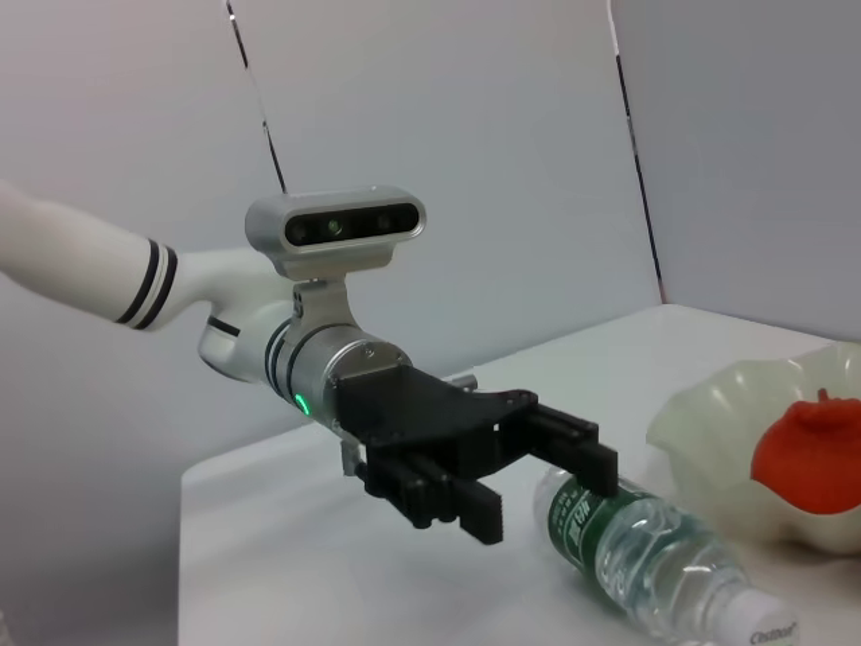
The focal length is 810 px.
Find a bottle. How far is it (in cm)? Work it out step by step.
Location: (646, 552)
Opposite edges: (624, 611), (704, 524)
Size in the image = sqrt((704 - 624)^2 + (611 - 524)^2) = 118 px
Actual size ≈ 5.9 cm
Depth = focal length * actual size / size in the image = 810 * 5.9 / 118 = 40.5 cm
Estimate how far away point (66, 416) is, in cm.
85.4
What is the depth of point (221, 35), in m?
0.839
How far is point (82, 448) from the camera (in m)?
0.867
